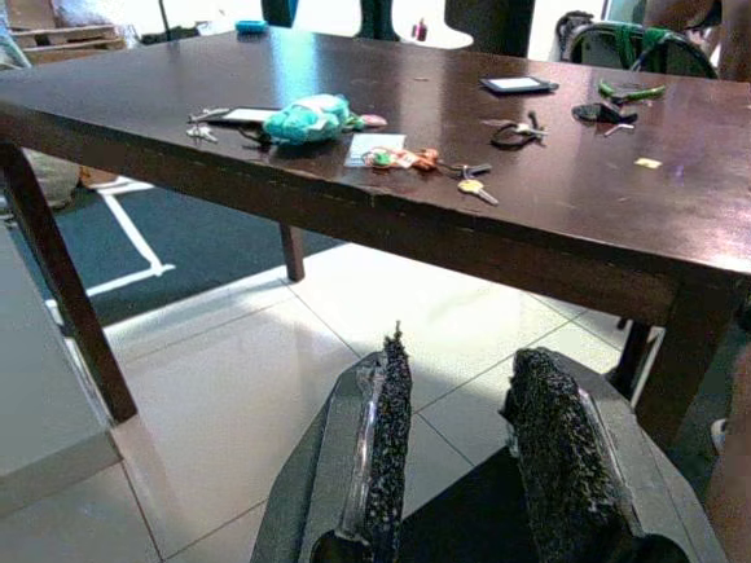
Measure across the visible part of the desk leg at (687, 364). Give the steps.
Actual size: about 3.8 cm
Opposite edges: (659, 352), (705, 373)
Size in pixels = sqrt((705 - 659)^2 + (373 - 352)^2) = 51 px
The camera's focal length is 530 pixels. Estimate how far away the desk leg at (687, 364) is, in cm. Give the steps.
Depth = focal length * actual size / size in pixels = 530 * 3.8 / 51 = 39.5 cm
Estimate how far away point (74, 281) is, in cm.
91.2
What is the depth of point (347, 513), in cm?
6.8
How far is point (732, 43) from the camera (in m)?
1.156
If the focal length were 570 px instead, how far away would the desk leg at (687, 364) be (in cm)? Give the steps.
Depth = focal length * actual size / size in pixels = 570 * 3.8 / 51 = 42.5 cm
